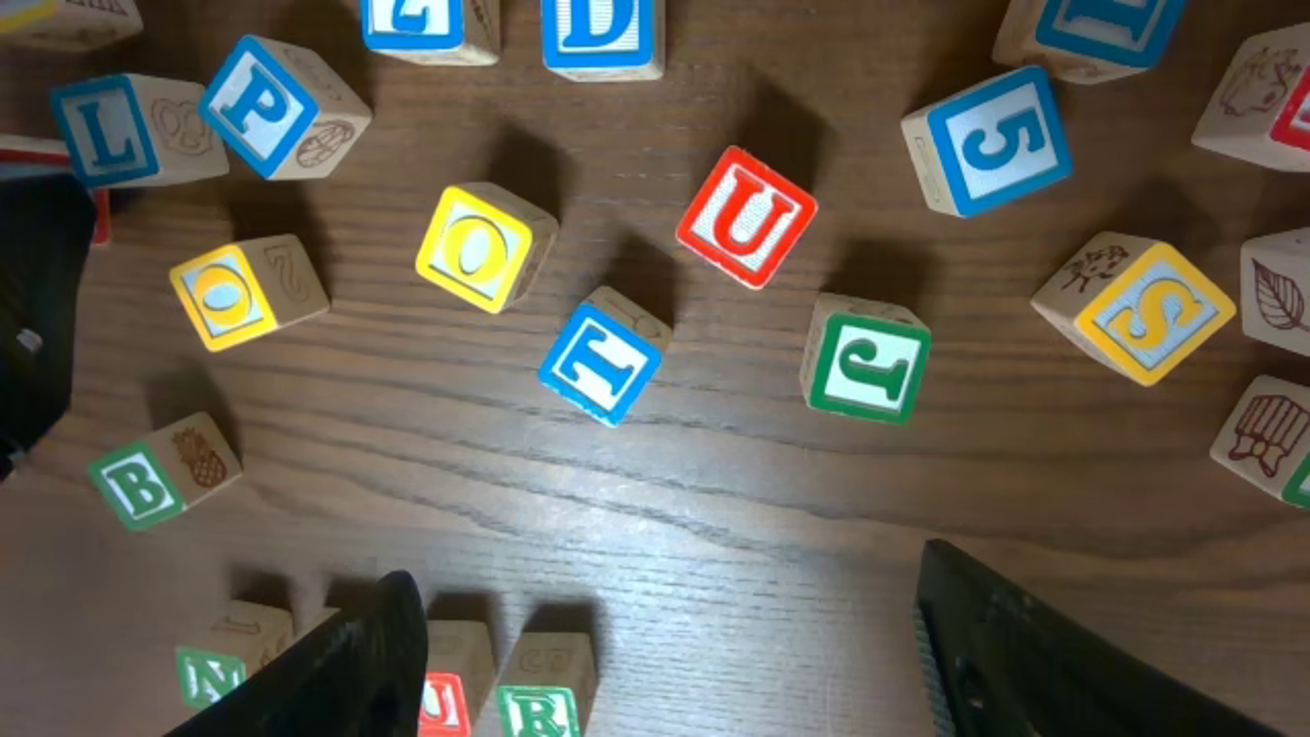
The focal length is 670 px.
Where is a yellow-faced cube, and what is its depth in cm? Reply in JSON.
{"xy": [1130, 299], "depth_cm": 17.7}
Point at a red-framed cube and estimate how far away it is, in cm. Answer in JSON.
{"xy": [748, 215], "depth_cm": 18.5}
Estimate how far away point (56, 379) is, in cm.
19.2
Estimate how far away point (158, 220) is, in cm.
24.2
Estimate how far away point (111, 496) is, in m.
0.245
